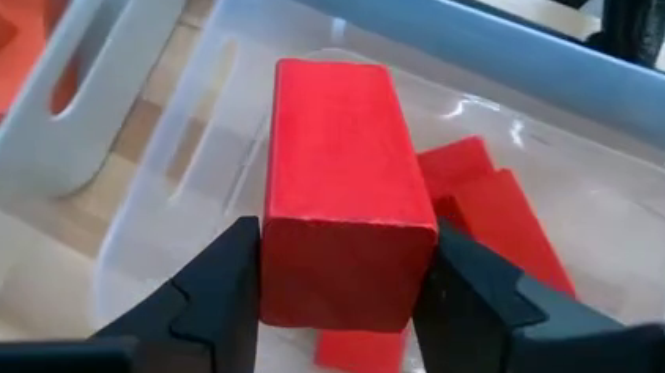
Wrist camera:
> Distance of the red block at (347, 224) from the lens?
8 centimeters
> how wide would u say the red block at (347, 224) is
3 centimeters
